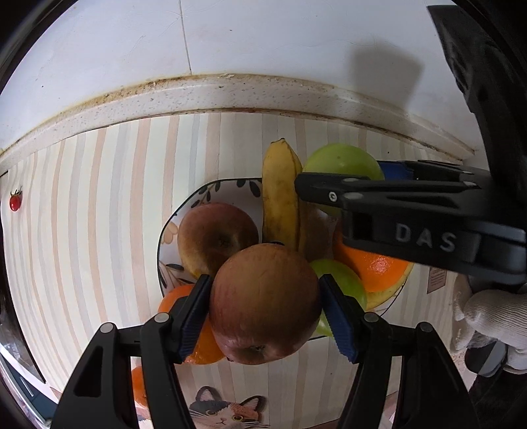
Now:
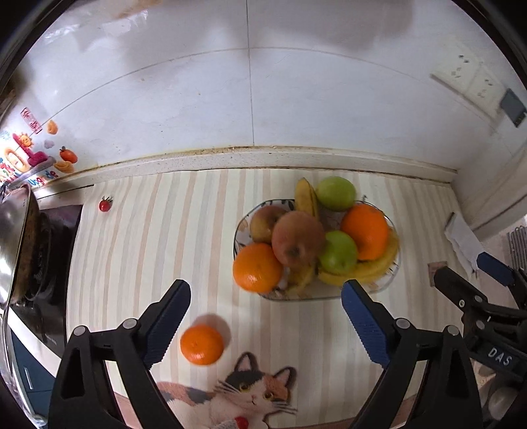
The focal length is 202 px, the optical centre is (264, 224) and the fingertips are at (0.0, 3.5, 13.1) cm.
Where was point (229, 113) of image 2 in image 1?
[131, 24]
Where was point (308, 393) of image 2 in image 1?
[280, 412]
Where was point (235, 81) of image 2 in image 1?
out of view
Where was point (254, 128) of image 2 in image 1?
[187, 43]
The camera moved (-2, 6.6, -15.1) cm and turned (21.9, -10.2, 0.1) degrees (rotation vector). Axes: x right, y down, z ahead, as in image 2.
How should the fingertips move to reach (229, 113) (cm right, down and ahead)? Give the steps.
Same point in image 1: (131, 24)
Lens distortion: too large to triangulate
Estimated depth ≈ 27.3 cm
Right of the camera ≈ -5.4 cm
Down from the camera ≈ -16.9 cm
Offset = (right, down, depth) - fingertips = (-5.4, -16.9, 27.3) - (0.0, 3.5, 13.1) = (-5.4, -20.4, 14.2) cm
Between the fingers? no
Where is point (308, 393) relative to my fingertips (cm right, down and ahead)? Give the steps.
Same point in image 1: (280, 412)
Lens distortion: too large to triangulate
Estimated depth ≈ 22.5 cm
Right of the camera ≈ 6.8 cm
Down from the camera ≈ 26.2 cm
Offset = (right, down, depth) - fingertips = (6.8, 26.2, 22.5) - (0.0, 3.5, 13.1) = (6.8, 22.7, 9.4) cm
Between the fingers? no
